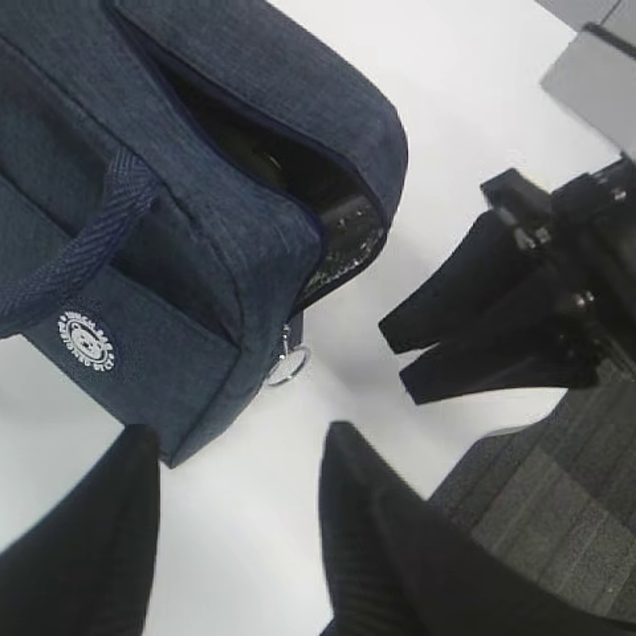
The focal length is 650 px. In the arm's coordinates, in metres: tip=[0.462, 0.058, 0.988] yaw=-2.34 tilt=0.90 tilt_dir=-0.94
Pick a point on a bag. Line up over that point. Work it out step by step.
Bag: pixel (151, 178)
Going straight down, the gripper lands at: (128, 603)
Gap right in the picture ≈ -0.019 m, ignoring height (the point only appears right of the landing spot because of the viewpoint)
Gap up in the picture ≈ 0.112 m
Picture right, in the arm's axes = (cos(yaw), sin(yaw)) = (cos(-2.34), sin(-2.34)) = (-0.696, -0.718)
Picture up, in the arm's axes = (-sin(yaw), cos(yaw)) = (0.718, -0.696)
Move = gap right × picture right + gap up × picture up = -0.019 × (-0.696, -0.718) + 0.112 × (0.718, -0.696) = (0.094, -0.064) m
Goal = tip + move = (0.462, 0.058) + (0.094, -0.064) = (0.556, -0.006) m
Distance to move = √(0.094² + (-0.064)²) = 0.114 m
Lined up before moving (within 0.02 m)? 0.114 ≥ 0.02, so no
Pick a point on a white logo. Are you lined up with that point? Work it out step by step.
White logo: pixel (86, 341)
Going straight down, the gripper lands at: (128, 603)
Gap right in the picture ≈ -0.036 m
Gap up in the picture ≈ 0.107 m
Picture right, in the arm's axes = (cos(yaw), sin(yaw)) = (cos(-2.34), sin(-2.34)) = (-0.696, -0.718)
Picture up, in the arm's axes = (-sin(yaw), cos(yaw)) = (0.718, -0.696)
Move = gap right × picture right + gap up × picture up = -0.036 × (-0.696, -0.718) + 0.107 × (0.718, -0.696) = (0.102, -0.049) m
Goal = tip + move = (0.462, 0.058) + (0.102, -0.049) = (0.564, 0.009) m
Distance to move = √(0.102² + (-0.049)²) = 0.113 m
Lined up (within 0.02 m)? 0.113 ≥ 0.02, so no
